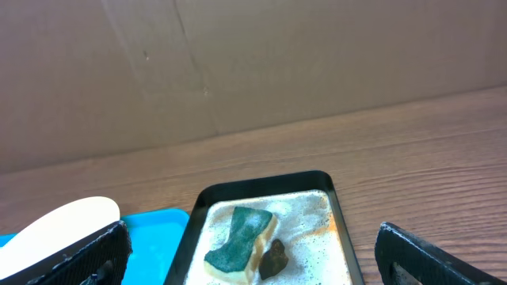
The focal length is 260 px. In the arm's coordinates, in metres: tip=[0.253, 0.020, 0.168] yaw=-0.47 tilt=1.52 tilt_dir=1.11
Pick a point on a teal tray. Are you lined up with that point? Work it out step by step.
Teal tray: at (155, 226)
Spot straight below the gripper: below the image
Error right in the image ≈ -0.192 m
Error up in the image ≈ 0.217 m
Image right, in the arm's axes = (cos(yaw), sin(yaw)) = (cos(-0.47), sin(-0.47)) = (0.892, -0.453)
Image up, in the arm's axes = (-sin(yaw), cos(yaw)) = (0.453, 0.892)
Move = error right × image right + error up × image up = -0.192 × (0.892, -0.453) + 0.217 × (0.453, 0.892) = (-0.073, 0.281) m
Target = tip + move = (0.253, 0.020) + (-0.073, 0.281) = (0.180, 0.301) m
Length of the move = √((-0.073)² + 0.281²) = 0.290 m
Lined up (within 0.02 m)? 0.290 ≥ 0.02, so no
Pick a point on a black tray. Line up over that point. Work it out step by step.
Black tray: at (302, 181)
Spot straight below the gripper: below the image
Error right in the image ≈ 0.036 m
Error up in the image ≈ 0.231 m
Image right, in the arm's axes = (cos(yaw), sin(yaw)) = (cos(-0.47), sin(-0.47)) = (0.892, -0.453)
Image up, in the arm's axes = (-sin(yaw), cos(yaw)) = (0.453, 0.892)
Move = error right × image right + error up × image up = 0.036 × (0.892, -0.453) + 0.231 × (0.453, 0.892) = (0.137, 0.190) m
Target = tip + move = (0.253, 0.020) + (0.137, 0.190) = (0.390, 0.210) m
Length of the move = √(0.137² + 0.190²) = 0.234 m
Lined up before the move (within 0.02 m)? 0.234 ≥ 0.02, so no
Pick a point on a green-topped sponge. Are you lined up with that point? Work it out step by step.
Green-topped sponge: at (231, 262)
Spot straight below the gripper: below the image
Error right in the image ≈ -0.056 m
Error up in the image ≈ 0.111 m
Image right, in the arm's axes = (cos(yaw), sin(yaw)) = (cos(-0.47), sin(-0.47)) = (0.892, -0.453)
Image up, in the arm's axes = (-sin(yaw), cos(yaw)) = (0.453, 0.892)
Move = error right × image right + error up × image up = -0.056 × (0.892, -0.453) + 0.111 × (0.453, 0.892) = (0.000, 0.124) m
Target = tip + move = (0.253, 0.020) + (0.000, 0.124) = (0.253, 0.144) m
Length of the move = √(0.000² + 0.124²) = 0.124 m
Lined up (within 0.02 m)? 0.124 ≥ 0.02, so no
